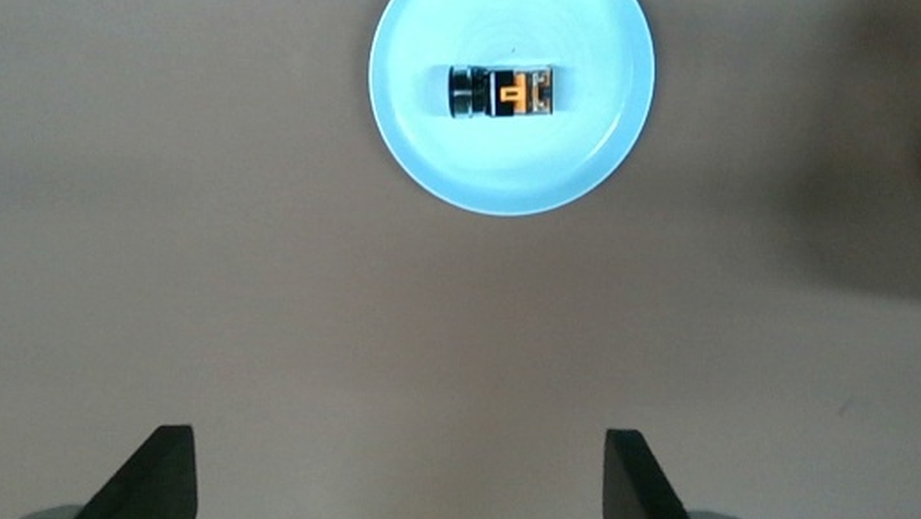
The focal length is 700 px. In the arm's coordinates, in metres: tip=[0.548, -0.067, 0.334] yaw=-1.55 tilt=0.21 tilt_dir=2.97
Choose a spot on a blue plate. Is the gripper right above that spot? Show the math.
Blue plate: at (424, 133)
Where the gripper would land: (447, 153)
Offset right in the picture: about -0.015 m
Offset up in the picture: about 0.014 m
Picture right, in the arm's axes = (cos(yaw), sin(yaw)) = (cos(-1.55), sin(-1.55)) = (0.021, -1.000)
Picture up, in the arm's axes = (-sin(yaw), cos(yaw)) = (1.000, 0.021)
Move = offset right * picture right + offset up * picture up = -0.015 * (0.021, -1.000) + 0.014 * (1.000, 0.021) = (0.014, 0.015) m
New position = tip + move = (0.548, -0.067) + (0.014, 0.015) = (0.562, -0.052) m
Length of the move = sqrt(0.014^2 + 0.015^2) = 0.021 m
Lined up (within 0.02 m)? 0.021 >= 0.02, so no
